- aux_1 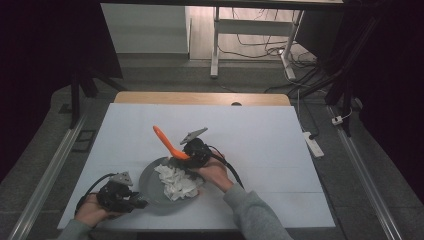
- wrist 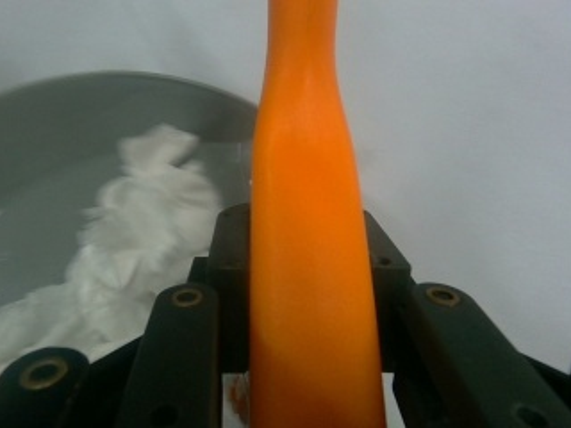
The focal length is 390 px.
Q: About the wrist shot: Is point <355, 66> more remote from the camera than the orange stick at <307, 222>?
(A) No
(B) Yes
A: B
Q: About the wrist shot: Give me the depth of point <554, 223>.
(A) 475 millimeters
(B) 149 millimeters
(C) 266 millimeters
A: B
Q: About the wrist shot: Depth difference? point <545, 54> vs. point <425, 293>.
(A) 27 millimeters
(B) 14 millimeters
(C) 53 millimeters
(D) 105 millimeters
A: D
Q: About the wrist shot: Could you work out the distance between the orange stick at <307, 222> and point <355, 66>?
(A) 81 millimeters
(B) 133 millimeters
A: B
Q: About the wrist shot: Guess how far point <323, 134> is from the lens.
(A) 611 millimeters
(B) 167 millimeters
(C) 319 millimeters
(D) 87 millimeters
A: D
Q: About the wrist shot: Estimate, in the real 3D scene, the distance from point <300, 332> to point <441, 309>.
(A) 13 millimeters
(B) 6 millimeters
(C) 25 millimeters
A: C
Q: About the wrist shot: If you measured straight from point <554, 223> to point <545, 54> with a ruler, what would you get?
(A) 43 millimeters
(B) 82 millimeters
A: B
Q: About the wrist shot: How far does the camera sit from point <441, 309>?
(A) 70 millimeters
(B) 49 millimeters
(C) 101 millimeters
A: A
